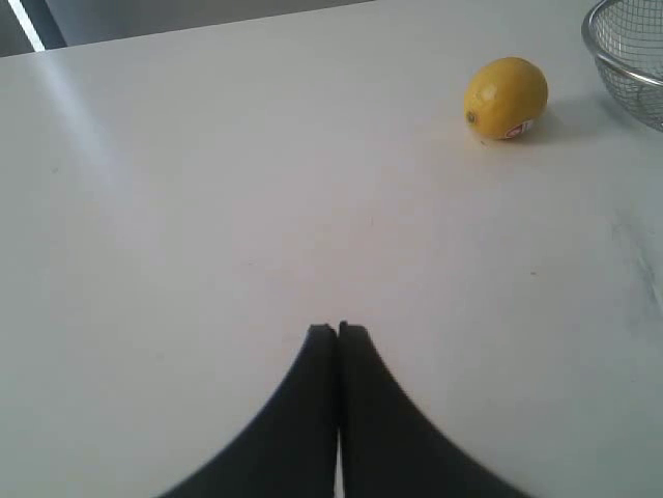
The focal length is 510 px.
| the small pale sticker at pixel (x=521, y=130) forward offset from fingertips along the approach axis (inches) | 11.1 |
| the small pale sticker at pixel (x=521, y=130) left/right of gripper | right |
